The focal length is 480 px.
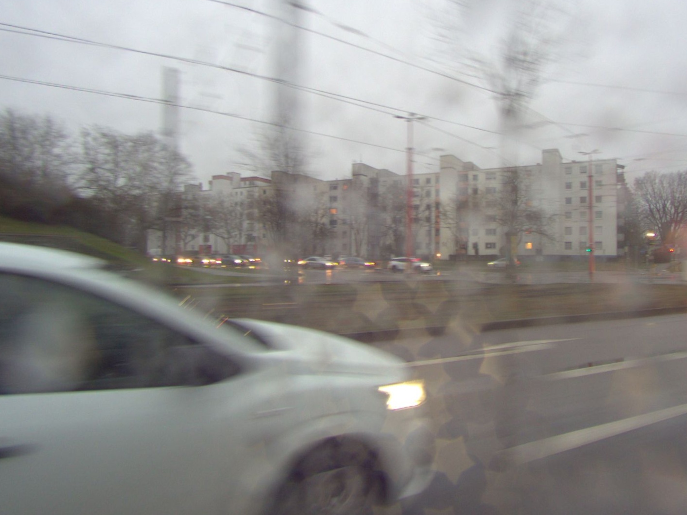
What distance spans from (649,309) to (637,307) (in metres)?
0.48

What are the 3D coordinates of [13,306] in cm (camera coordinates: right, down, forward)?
(-163, 23, 249)

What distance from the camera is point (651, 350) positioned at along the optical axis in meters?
6.95

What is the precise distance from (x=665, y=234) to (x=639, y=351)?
63.2 metres

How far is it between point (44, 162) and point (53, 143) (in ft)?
31.1

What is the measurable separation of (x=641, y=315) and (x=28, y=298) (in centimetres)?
1258

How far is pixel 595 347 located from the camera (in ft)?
24.2

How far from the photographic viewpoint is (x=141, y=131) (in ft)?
147

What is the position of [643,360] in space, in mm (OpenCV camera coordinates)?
(4283, 1409, 6644)

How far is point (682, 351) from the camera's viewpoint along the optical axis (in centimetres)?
709

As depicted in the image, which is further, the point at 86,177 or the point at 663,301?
the point at 86,177

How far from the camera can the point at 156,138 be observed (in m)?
44.8

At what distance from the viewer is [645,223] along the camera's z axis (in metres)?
30.9

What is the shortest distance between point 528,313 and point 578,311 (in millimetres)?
1516

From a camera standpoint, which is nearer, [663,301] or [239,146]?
[663,301]

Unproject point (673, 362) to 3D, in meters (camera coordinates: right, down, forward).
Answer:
(4.67, 1.43, 6.56)

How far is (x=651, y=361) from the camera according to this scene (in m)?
6.48

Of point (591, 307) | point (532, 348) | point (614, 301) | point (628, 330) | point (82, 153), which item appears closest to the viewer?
point (532, 348)

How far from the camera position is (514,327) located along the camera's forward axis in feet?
31.7

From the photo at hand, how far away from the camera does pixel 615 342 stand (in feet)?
25.1

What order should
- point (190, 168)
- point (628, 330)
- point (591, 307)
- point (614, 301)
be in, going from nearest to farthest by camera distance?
point (628, 330), point (591, 307), point (614, 301), point (190, 168)

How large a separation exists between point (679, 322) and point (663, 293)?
5.65 metres
